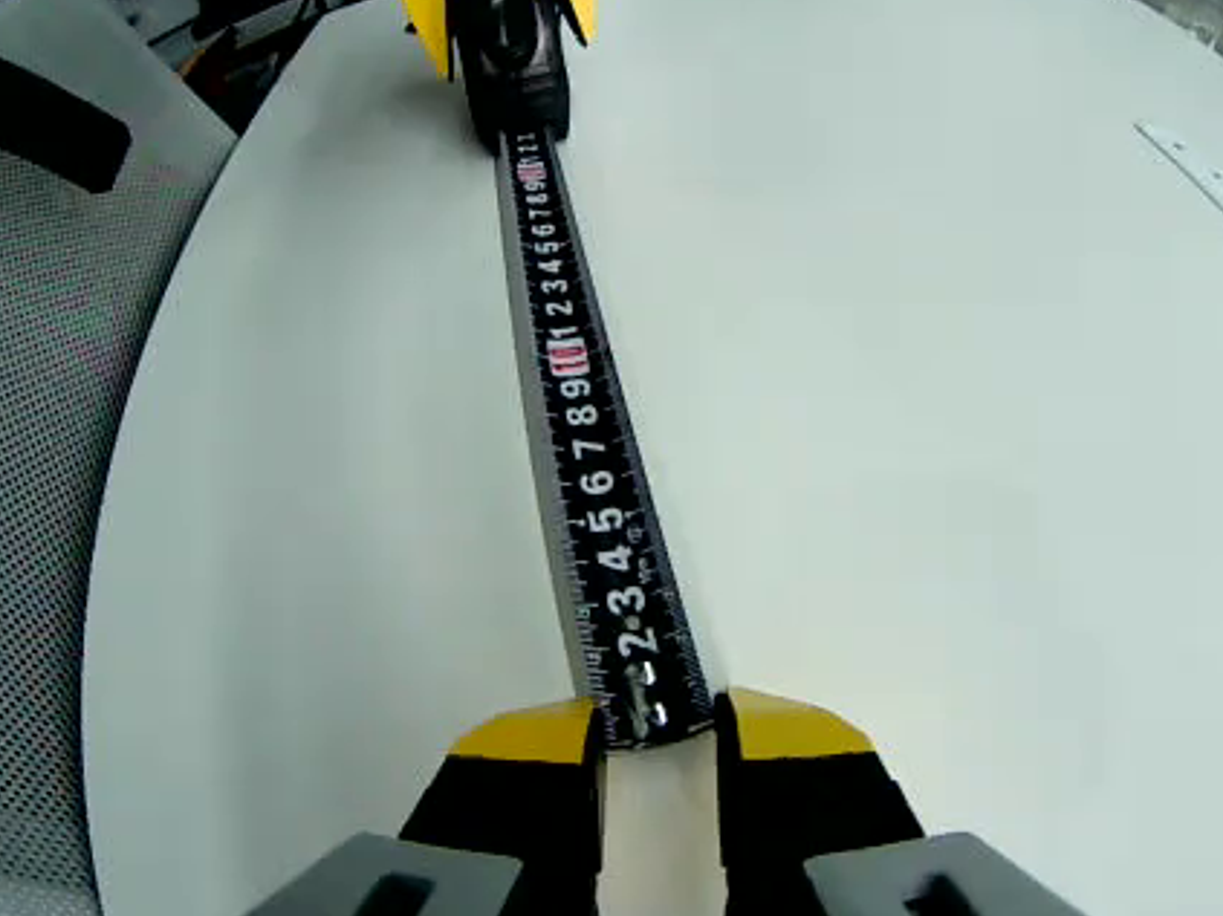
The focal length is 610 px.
1. Can you estimate how wide the tape measure actually is? Use millimeters.
25 mm
